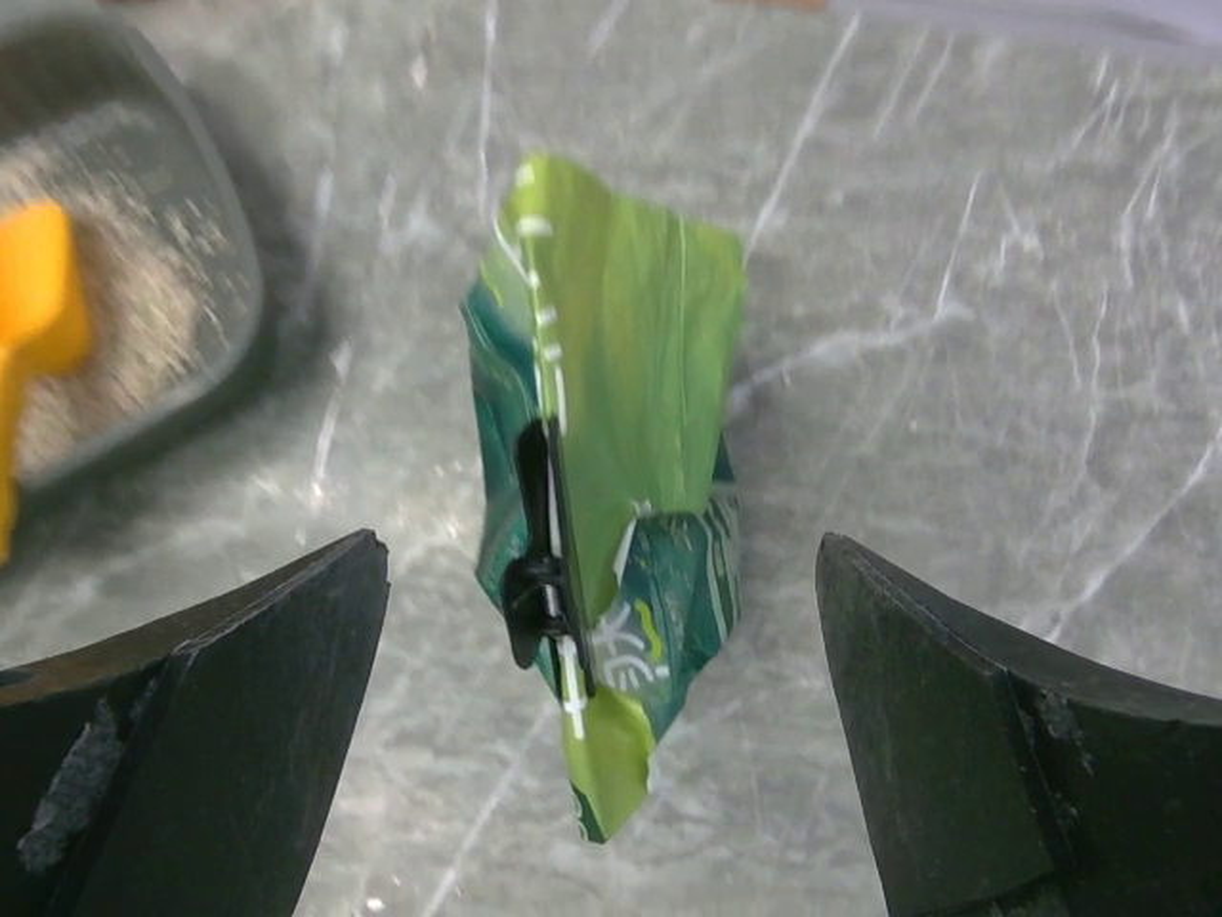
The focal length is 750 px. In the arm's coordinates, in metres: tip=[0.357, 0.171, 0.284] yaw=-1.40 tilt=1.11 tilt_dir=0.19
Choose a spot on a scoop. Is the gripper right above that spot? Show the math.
Scoop: at (44, 319)
Going straight down, the gripper lands at: (623, 583)
Error right in the image ≈ -0.309 m
Error up in the image ≈ 0.140 m
Image right, in the arm's axes = (cos(yaw), sin(yaw)) = (cos(-1.40), sin(-1.40)) = (0.170, -0.985)
Image up, in the arm's axes = (-sin(yaw), cos(yaw)) = (0.985, 0.170)
Move = error right × image right + error up × image up = -0.309 × (0.170, -0.985) + 0.140 × (0.985, 0.170) = (0.085, 0.328) m
Target = tip + move = (0.357, 0.171) + (0.085, 0.328) = (0.442, 0.499) m
Length of the move = √(0.085² + 0.328²) = 0.339 m
Lined up (within 0.02 m)? 0.339 ≥ 0.02, so no
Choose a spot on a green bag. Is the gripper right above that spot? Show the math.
Green bag: at (604, 300)
Going straight down, the gripper lands at: (623, 583)
Error right in the image ≈ -0.007 m
Error up in the image ≈ 0.101 m
Image right, in the arm's axes = (cos(yaw), sin(yaw)) = (cos(-1.40), sin(-1.40)) = (0.170, -0.985)
Image up, in the arm's axes = (-sin(yaw), cos(yaw)) = (0.985, 0.170)
Move = error right × image right + error up × image up = -0.007 × (0.170, -0.985) + 0.101 × (0.985, 0.170) = (0.098, 0.024) m
Target = tip + move = (0.357, 0.171) + (0.098, 0.024) = (0.455, 0.195) m
Length of the move = √(0.098² + 0.024²) = 0.101 m
Lined up (within 0.02 m)? 0.101 ≥ 0.02, so no
